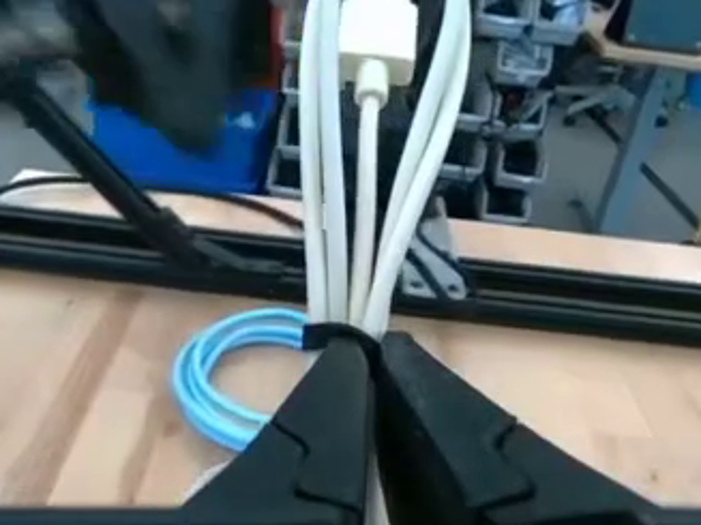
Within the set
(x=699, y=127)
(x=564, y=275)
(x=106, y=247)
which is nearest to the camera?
(x=106, y=247)

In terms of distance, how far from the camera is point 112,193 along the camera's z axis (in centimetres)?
51.2

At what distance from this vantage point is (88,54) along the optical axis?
9.35 inches

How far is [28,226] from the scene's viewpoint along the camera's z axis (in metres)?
0.58

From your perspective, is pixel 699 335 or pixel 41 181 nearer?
pixel 699 335

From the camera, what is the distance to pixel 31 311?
511 millimetres

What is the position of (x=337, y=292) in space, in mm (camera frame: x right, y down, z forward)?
(-2, 5, 116)

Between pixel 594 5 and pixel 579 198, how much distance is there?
960 mm

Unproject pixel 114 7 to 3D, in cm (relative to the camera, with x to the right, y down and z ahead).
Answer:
(-7.9, -8.5, 22.3)

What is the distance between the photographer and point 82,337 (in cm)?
49.5

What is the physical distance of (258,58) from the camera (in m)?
0.25

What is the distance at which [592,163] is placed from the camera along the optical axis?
3.25 meters

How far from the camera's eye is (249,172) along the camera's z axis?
217.6cm

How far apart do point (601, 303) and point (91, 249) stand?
0.43 meters

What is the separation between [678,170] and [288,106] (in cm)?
209.6

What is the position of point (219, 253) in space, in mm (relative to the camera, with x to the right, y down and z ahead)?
(-108, -7, 560)

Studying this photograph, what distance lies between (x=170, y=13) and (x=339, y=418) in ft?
0.62

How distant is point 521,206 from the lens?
91.63 inches

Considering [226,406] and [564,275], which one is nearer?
[226,406]

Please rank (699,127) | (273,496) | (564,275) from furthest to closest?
(699,127) → (564,275) → (273,496)

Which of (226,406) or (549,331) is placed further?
(549,331)

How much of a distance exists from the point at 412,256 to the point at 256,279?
0.13 metres

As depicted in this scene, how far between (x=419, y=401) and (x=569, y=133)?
12.174 feet
